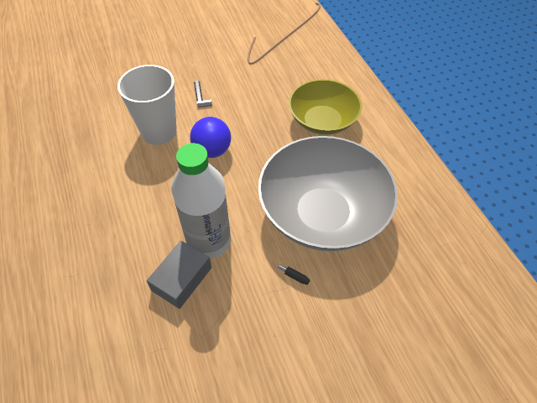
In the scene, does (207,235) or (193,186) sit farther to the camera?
(207,235)

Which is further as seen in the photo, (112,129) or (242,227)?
(112,129)

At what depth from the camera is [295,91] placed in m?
0.690

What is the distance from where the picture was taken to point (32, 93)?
2.402 feet

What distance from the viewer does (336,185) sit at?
625 millimetres

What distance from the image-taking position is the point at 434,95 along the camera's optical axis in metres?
2.031

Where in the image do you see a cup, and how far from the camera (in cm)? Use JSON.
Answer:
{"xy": [153, 112], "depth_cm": 60.9}

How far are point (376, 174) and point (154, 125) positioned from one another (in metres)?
0.304

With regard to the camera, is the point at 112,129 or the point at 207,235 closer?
the point at 207,235

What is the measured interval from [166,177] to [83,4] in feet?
1.507

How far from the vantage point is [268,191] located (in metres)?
0.589

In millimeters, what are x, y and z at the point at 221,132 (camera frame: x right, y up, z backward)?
(-63, 93, -620)

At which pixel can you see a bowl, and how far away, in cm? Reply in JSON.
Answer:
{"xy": [325, 106], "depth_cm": 71.3}

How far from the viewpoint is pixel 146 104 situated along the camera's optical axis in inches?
23.37

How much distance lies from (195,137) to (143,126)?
7.6 cm

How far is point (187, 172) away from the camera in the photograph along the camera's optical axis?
44.9 centimetres

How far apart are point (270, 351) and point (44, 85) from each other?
558mm

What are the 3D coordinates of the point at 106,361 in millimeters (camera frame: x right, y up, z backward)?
(-173, -171, -496)

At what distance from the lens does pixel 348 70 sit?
76.7cm
